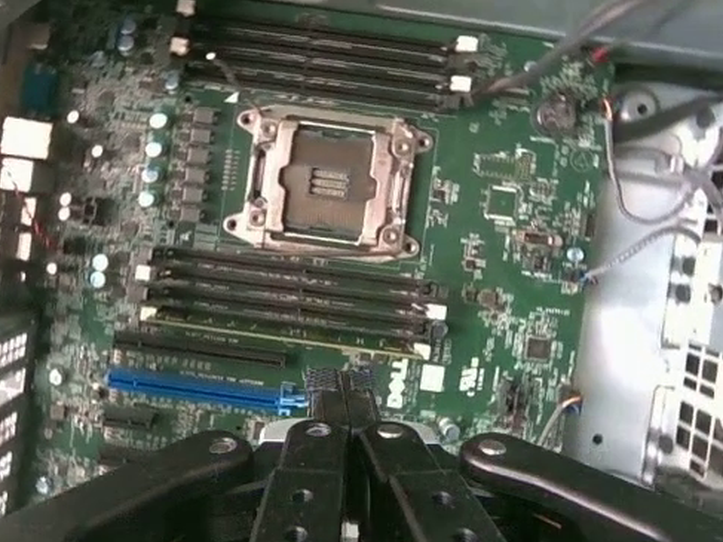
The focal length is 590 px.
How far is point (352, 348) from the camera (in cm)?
30.5
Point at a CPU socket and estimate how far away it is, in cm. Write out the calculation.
Pixel: (328, 172)
Edge pixels: (249, 175), (408, 192)
Apparent size = sqrt((408 - 249)^2 + (192 - 175)^2) = 160 px
Real size: about 8.3 cm
Distance = focal length * real size / apparent size = 590 * 8.3 / 160 = 30.6 cm
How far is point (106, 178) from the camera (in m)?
0.311
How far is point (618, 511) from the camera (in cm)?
8.2
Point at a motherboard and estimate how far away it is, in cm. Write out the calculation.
Pixel: (293, 198)
Edge pixels: (52, 238), (588, 244)
Apparent size = sqrt((588 - 52)^2 + (244 - 238)^2) = 536 px
Real size: about 28.5 cm
Distance = focal length * real size / apparent size = 590 * 28.5 / 536 = 31.4 cm
